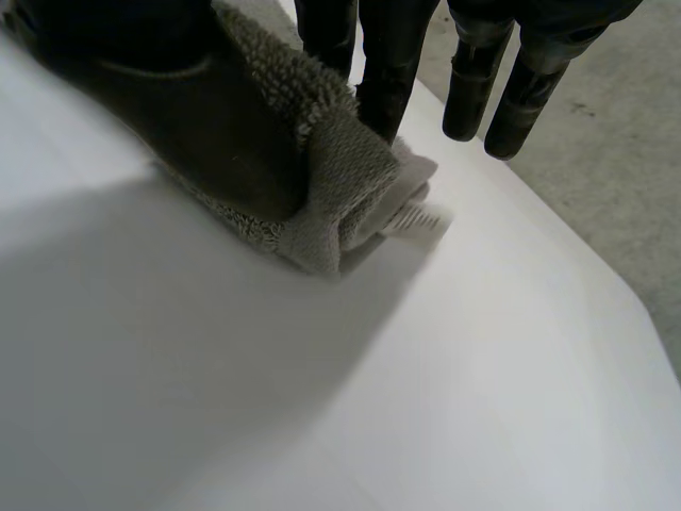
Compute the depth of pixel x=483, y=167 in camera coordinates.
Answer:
Its depth is about 45.5 cm.
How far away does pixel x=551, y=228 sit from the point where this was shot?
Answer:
About 48.2 cm from the camera.
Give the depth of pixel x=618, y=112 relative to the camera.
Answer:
I'd say 49.8 cm.
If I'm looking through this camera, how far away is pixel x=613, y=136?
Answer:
Somewhere near 50.7 cm.
